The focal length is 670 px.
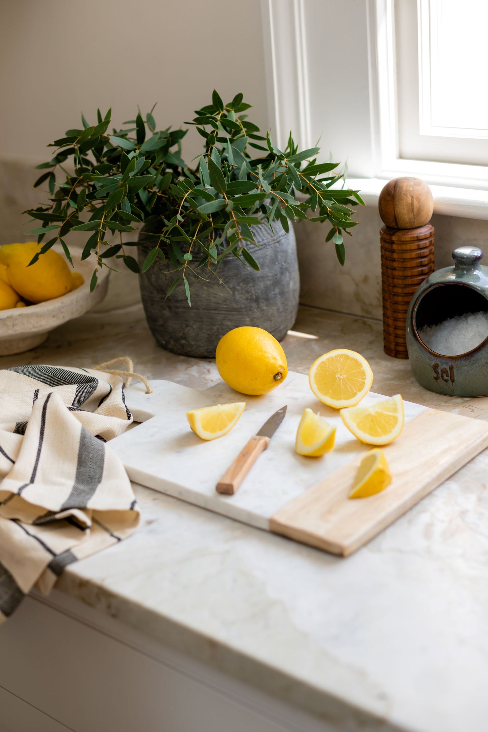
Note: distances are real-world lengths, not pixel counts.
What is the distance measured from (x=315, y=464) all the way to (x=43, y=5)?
50.7 inches

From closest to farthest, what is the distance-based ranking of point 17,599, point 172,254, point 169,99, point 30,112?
point 17,599
point 172,254
point 169,99
point 30,112

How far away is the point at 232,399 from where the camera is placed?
3.16 ft

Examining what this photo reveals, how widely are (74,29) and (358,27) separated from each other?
709 millimetres

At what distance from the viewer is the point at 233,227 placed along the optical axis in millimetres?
975

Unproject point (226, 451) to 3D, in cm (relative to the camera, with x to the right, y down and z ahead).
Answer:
(-2, 10, 83)

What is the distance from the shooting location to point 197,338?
3.68 ft

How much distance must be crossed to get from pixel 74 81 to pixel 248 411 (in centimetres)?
101

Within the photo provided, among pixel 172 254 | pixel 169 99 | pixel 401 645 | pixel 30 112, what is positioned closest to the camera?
pixel 401 645

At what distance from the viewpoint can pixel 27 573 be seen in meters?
0.67

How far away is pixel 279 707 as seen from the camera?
1.95 feet

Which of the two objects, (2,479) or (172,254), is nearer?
(2,479)

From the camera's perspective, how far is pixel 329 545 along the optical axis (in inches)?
25.6

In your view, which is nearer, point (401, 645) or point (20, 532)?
point (401, 645)

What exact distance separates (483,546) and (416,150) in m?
0.74

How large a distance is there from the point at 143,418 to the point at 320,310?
1.66 feet

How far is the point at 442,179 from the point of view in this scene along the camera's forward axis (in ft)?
3.54

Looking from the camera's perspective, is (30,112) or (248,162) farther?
(30,112)

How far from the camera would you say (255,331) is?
96 cm

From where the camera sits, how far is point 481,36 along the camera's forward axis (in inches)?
41.4

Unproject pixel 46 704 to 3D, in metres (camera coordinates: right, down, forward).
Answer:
(-0.24, 0.41, 0.82)

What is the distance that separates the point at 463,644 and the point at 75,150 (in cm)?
88

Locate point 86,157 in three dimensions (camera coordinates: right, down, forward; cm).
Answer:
(-29, -39, 125)
